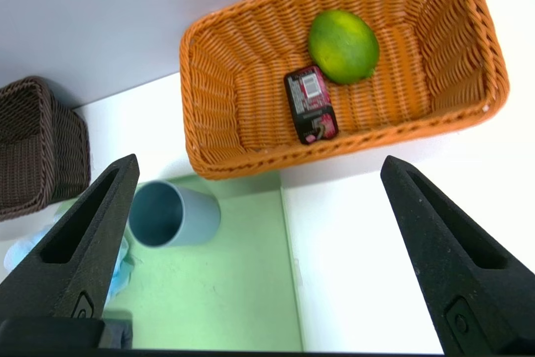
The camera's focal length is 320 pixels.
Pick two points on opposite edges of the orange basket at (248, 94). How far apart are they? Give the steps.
Real span: about 29.7 cm
Edges: (182, 101), (496, 34)
Span in the image = sqrt((496 - 182)^2 + (101 - 34)^2) = 321 px
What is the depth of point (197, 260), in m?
0.427
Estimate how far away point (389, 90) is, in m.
0.360
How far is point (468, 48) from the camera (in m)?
0.284
